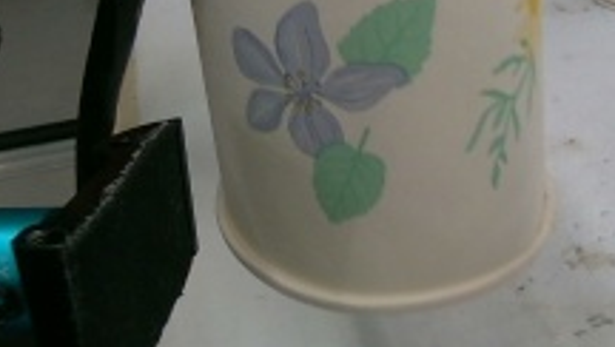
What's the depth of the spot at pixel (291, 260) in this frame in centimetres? ~11.2 cm
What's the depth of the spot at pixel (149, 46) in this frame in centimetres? ~43.0 cm
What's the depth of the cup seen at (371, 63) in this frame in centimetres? ~9.0 cm
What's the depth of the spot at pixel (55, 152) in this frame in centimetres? ~147.9 cm
